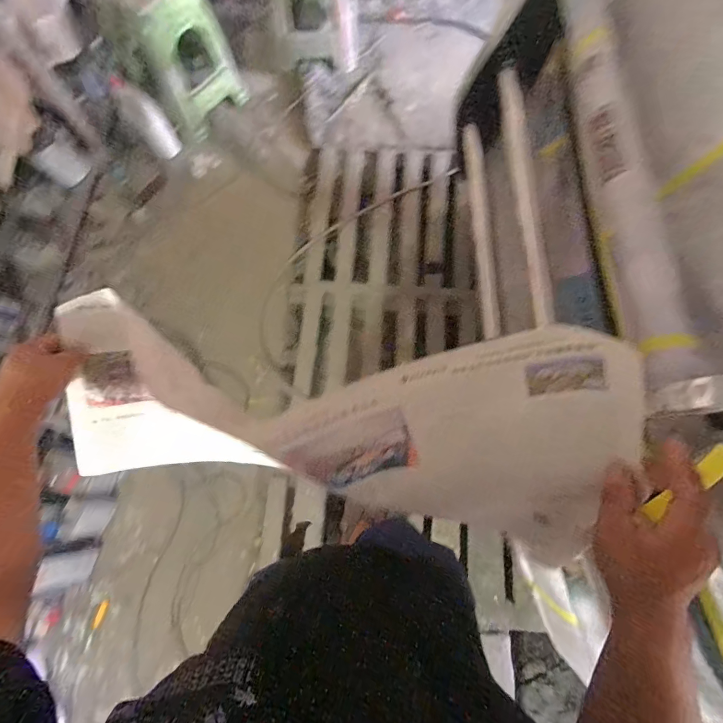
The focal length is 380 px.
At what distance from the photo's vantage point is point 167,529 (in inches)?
53.60

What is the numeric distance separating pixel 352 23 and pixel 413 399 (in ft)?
7.575

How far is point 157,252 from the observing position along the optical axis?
5.817 ft

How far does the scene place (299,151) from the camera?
1917 millimetres

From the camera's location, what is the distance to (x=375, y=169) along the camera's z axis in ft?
6.209

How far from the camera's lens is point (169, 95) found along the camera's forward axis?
175.9 centimetres

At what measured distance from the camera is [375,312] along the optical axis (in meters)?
1.562

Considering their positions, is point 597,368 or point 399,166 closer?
point 597,368

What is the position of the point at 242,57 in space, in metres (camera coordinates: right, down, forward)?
(-0.662, -1.694, 2.138)

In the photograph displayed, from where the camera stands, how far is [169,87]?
1.749 m

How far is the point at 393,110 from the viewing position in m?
1.982

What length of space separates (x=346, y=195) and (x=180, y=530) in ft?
5.158

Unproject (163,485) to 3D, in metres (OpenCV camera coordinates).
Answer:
(-0.716, 0.451, 1.389)

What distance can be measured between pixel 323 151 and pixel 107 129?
1017 mm

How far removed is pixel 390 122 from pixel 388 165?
251 millimetres

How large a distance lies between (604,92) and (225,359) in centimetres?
141.9

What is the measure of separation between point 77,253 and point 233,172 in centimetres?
79.4

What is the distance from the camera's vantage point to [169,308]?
68.73 inches

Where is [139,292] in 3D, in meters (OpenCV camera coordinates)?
(-0.995, -0.308, 1.717)

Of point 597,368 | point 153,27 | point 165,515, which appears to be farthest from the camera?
point 153,27

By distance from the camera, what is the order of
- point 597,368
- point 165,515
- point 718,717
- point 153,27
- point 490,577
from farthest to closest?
point 153,27
point 165,515
point 490,577
point 718,717
point 597,368

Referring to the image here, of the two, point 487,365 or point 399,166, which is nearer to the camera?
point 487,365

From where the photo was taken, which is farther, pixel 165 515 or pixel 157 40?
pixel 157 40
